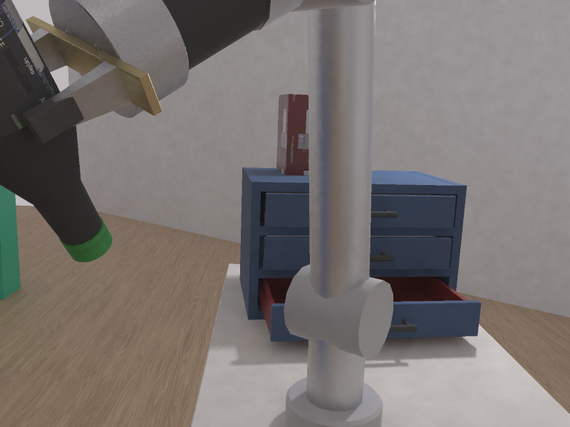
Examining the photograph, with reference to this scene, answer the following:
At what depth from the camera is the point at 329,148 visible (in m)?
0.56

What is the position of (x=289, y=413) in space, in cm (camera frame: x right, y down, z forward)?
(0.6, 24.2, 64.8)

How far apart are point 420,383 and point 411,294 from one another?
348mm

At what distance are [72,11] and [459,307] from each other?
77.9 centimetres

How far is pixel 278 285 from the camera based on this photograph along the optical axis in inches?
43.28

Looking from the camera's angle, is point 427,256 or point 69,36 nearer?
point 69,36

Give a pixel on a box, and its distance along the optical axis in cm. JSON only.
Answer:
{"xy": [293, 135], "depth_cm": 105.0}

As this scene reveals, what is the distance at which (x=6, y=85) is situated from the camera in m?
0.26

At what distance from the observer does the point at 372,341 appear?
24.33 inches

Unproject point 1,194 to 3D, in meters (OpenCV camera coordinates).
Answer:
(-1.524, -0.102, 2.878)

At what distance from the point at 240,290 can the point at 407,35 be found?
2679mm

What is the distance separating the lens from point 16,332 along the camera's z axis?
2.53 meters

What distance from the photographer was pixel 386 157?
3.54 meters

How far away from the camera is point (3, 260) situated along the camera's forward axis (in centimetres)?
291.6

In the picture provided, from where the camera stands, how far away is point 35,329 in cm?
257.4

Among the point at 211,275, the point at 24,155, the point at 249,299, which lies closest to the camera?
the point at 24,155

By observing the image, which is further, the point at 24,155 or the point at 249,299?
the point at 249,299

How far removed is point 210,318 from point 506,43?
223.8 cm
